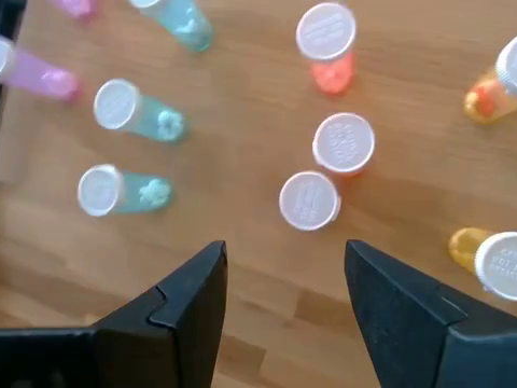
The gripper is lined up with the pink medicine bottle at (327, 26) once it moves 20 millimetres right and 71 millimetres up.
To center on the cap at (308, 198), the arm must translate right.
The axial distance from the jaws to the cap at (308, 198) is 50 millimetres.
